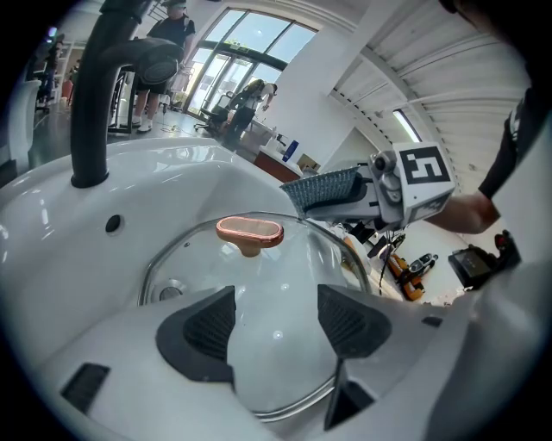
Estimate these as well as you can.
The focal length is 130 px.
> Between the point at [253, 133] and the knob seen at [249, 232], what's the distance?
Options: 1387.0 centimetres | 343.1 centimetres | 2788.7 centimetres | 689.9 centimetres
343.1 centimetres
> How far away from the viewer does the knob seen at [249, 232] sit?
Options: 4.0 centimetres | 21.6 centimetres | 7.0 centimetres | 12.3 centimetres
12.3 centimetres
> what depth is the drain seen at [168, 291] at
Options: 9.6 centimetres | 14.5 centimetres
14.5 centimetres
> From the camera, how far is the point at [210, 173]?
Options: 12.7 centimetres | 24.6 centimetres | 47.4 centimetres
24.6 centimetres
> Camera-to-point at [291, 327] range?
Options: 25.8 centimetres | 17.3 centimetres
17.3 centimetres
